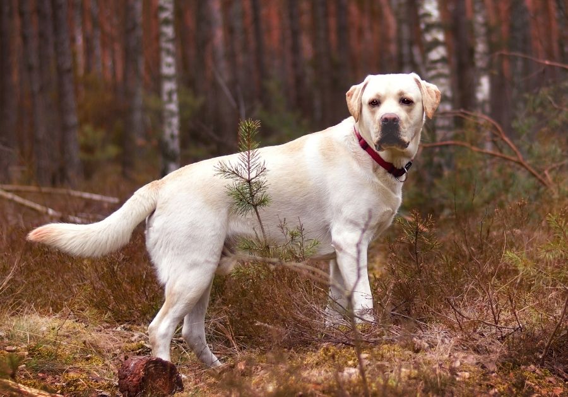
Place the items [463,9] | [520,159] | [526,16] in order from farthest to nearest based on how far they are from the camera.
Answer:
[526,16] > [463,9] > [520,159]

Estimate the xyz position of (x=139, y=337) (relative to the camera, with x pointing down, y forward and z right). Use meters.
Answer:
(0.99, 4.59, -1.02)

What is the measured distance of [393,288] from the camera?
4.16 m

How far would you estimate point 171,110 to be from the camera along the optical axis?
34.5 ft

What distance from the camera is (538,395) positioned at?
313cm

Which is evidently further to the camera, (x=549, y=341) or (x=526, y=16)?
(x=526, y=16)

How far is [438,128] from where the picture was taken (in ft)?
26.1

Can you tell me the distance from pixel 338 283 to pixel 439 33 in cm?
548

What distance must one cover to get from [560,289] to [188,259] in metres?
2.36

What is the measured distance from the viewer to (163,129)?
34.5ft

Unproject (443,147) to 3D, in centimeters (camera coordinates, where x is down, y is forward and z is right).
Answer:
(-59, 741, 182)

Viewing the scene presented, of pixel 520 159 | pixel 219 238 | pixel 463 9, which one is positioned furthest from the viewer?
pixel 463 9

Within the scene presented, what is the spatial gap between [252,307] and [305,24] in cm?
3657

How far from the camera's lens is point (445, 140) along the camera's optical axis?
7594 mm

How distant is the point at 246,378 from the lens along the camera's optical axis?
3404 millimetres

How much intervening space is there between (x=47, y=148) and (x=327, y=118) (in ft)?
24.1

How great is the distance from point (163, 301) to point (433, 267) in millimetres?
1982

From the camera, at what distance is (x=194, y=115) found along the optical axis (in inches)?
498

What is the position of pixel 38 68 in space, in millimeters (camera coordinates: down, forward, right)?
(-3057, 15195, -5752)

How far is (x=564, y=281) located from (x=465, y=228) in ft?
3.23

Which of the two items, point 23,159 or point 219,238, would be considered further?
point 23,159

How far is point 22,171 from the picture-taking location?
11.7 m
